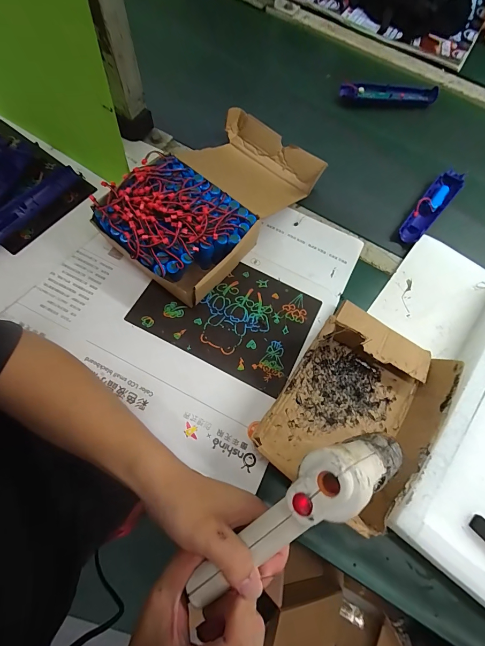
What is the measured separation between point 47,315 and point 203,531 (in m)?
0.30

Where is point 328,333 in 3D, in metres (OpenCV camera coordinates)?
(0.094, 0.012, 0.332)

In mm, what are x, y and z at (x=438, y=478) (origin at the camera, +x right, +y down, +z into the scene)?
(193, 154, 301)

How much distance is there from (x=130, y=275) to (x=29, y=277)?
0.12m

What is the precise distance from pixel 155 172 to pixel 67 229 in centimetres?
14.1

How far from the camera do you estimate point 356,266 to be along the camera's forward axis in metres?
0.43

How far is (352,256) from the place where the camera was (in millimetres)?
431

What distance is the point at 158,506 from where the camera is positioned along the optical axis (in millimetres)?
228

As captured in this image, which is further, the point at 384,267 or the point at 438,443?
the point at 384,267

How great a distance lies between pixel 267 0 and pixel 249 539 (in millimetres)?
836

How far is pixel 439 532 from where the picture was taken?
0.29 meters

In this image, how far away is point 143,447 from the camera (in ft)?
0.85

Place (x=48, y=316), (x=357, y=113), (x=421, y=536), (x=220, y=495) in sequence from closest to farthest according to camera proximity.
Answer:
(x=220, y=495) < (x=421, y=536) < (x=48, y=316) < (x=357, y=113)

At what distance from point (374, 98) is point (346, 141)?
8.8 cm

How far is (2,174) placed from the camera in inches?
15.98

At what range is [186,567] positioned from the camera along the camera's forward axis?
0.22 metres

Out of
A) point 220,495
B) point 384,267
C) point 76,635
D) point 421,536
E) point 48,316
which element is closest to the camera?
point 220,495

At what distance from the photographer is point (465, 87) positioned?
55.2 centimetres

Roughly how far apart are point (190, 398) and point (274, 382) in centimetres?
10.1

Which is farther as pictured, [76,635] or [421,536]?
[76,635]

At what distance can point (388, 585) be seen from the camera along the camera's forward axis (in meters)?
0.31

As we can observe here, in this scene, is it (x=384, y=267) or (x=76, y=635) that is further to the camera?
(x=76, y=635)

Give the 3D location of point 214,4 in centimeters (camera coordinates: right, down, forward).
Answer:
(-4.9, -56.4, 54.1)
